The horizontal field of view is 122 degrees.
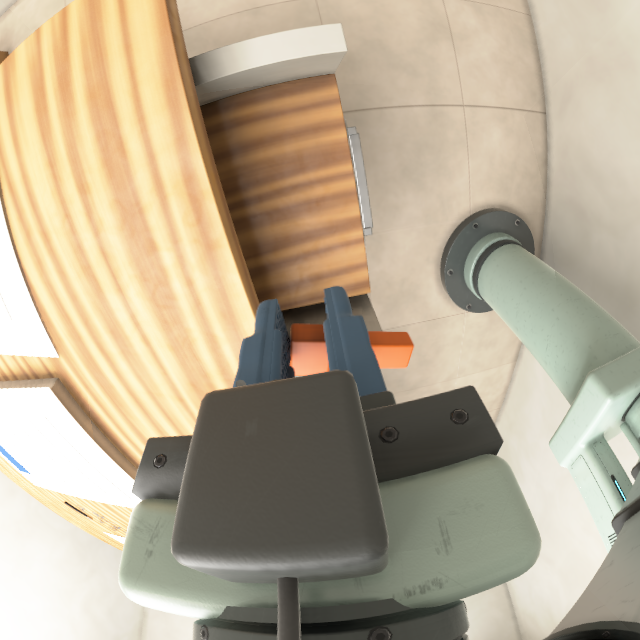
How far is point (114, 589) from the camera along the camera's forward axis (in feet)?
4.811

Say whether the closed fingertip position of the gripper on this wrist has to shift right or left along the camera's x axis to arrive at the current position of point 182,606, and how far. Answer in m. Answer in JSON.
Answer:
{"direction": "left", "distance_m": 0.021}

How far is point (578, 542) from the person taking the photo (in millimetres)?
819

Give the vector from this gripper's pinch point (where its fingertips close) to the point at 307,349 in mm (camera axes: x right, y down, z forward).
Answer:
(1, 17, -4)

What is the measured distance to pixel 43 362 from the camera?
0.369m

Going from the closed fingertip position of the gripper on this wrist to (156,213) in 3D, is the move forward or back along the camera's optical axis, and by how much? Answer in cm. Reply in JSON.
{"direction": "forward", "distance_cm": 11.2}

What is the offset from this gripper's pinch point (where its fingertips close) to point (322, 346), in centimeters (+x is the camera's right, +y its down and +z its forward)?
(0.9, 1.6, -0.5)

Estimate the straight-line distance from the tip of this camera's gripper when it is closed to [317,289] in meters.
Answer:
0.408

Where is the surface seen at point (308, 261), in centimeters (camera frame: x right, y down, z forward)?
(-2.0, -10.4, 52.9)

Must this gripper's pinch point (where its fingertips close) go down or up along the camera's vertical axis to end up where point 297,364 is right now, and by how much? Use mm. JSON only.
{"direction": "down", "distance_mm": 26}

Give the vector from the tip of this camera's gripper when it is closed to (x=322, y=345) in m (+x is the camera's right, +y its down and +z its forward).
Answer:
(0.009, 0.015, -0.005)

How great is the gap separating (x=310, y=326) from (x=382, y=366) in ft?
0.154

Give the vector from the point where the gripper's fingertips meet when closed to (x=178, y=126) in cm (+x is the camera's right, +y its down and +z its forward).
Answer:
(-12.7, -18.2, 6.6)

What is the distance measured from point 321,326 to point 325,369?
0.024 m

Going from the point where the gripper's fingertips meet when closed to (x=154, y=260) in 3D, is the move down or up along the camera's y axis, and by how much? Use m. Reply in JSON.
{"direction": "up", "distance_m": 0.064}

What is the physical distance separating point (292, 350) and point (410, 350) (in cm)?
6.5

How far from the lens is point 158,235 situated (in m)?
0.284

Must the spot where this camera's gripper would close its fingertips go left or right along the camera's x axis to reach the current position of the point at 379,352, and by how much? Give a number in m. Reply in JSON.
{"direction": "right", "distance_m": 0.040}

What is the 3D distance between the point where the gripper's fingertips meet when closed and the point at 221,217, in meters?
0.186

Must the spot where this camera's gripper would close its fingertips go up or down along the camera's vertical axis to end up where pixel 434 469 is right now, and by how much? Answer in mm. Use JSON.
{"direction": "down", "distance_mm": 35}
